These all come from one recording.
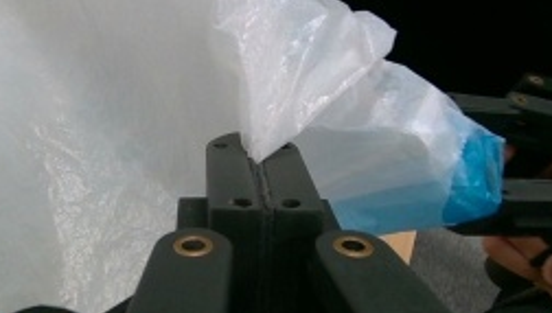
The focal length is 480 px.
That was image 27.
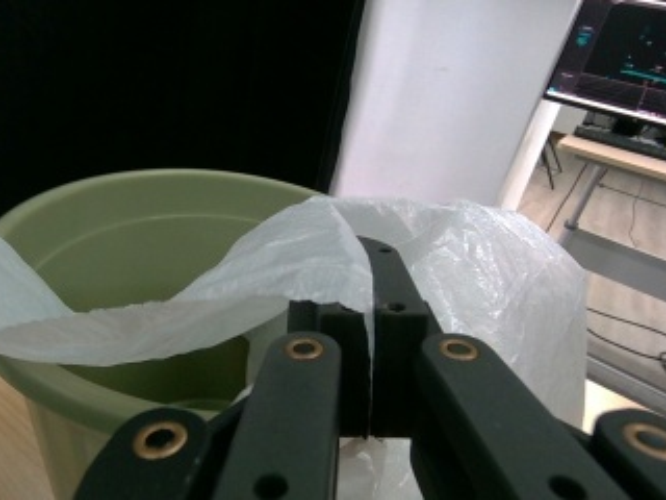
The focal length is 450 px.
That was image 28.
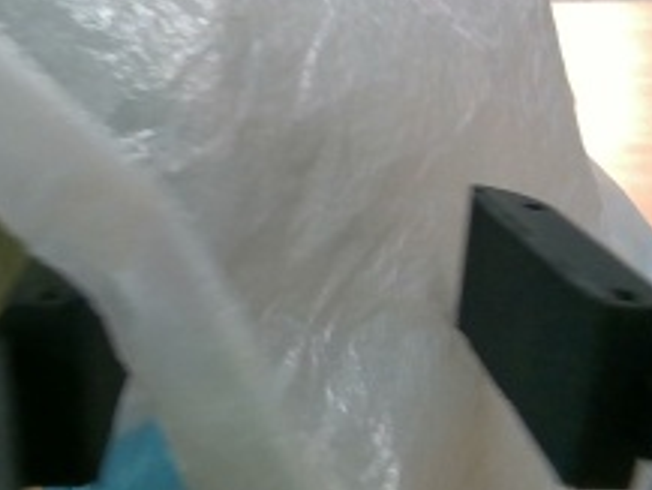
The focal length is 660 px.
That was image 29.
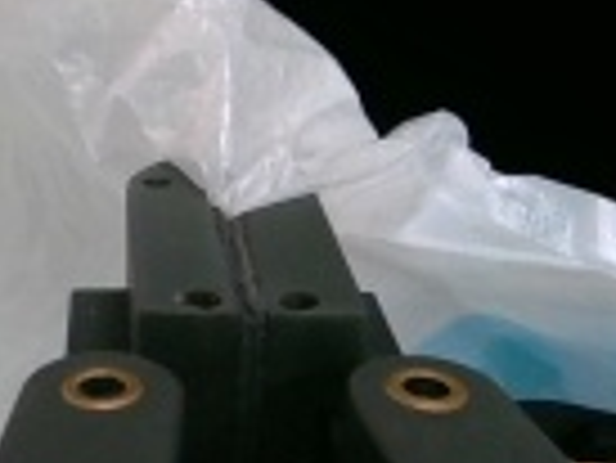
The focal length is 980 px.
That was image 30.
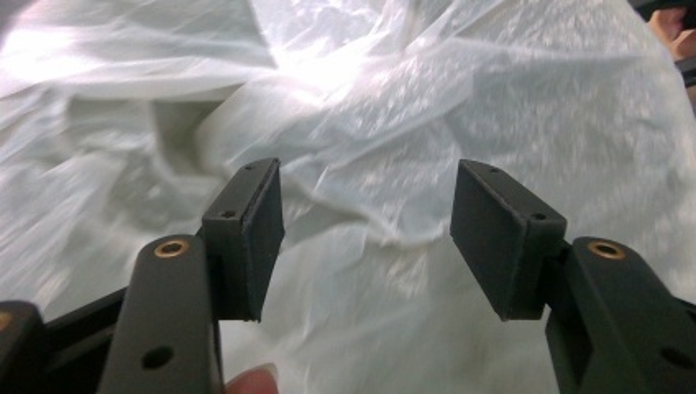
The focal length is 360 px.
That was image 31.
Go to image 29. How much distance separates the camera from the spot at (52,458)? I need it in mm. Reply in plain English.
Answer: It's roughly 80 millimeters from the lens.
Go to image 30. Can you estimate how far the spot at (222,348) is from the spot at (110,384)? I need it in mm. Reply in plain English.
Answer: 14 millimeters or so.
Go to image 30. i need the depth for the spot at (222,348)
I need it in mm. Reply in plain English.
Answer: Maybe 87 millimeters.
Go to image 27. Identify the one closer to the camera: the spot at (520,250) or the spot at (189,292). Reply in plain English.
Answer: The spot at (189,292) is the nearer one.
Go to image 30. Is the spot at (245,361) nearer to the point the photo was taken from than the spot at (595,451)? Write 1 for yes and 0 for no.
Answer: 1
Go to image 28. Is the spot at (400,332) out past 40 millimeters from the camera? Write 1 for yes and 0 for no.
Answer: 1
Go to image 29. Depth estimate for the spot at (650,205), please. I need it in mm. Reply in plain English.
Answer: Roughly 297 millimeters from the viewpoint.
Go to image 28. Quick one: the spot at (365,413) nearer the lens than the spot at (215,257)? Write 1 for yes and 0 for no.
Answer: 1
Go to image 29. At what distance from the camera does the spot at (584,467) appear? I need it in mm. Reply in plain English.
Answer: Around 87 millimeters.
